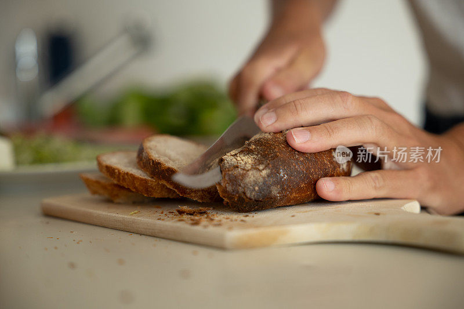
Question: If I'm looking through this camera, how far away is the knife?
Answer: 75.0 centimeters.

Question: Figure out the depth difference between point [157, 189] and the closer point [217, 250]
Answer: 13.6 centimeters.

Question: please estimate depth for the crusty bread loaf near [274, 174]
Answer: 70.1 centimeters.

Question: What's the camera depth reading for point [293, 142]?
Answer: 72.5 centimeters.

